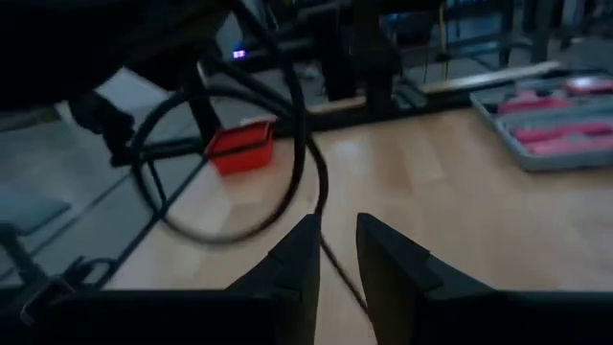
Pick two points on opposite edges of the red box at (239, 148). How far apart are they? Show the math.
Actual size ≈ 11.4 cm
Endpoints: (206, 155), (272, 142)
Size in the image = √((272 − 206)² + (155 − 142)²) = 67 px
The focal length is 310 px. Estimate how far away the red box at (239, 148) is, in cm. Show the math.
Distance = focal length × actual size / size in the image = 310 × 11.4 / 67 = 52.7 cm
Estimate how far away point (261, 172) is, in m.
0.526
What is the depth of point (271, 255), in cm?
7.3
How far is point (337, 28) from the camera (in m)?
0.887
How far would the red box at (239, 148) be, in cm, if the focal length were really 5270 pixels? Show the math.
Distance = focal length × actual size / size in the image = 5270 × 11.4 / 67 = 896.7 cm
